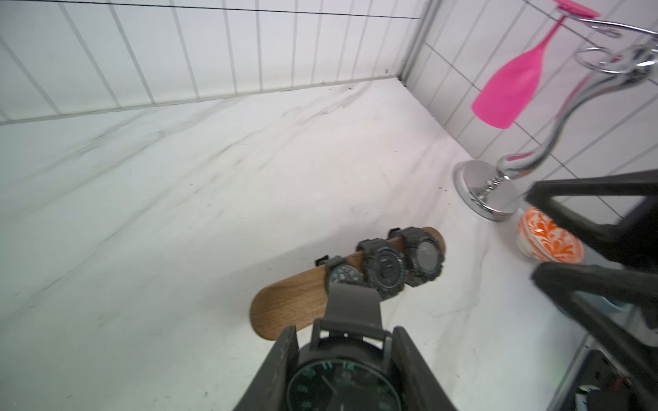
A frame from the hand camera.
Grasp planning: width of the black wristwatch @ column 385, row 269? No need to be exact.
Best guess: 0.05 m.
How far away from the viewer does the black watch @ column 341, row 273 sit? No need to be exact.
0.24 m, roughly.
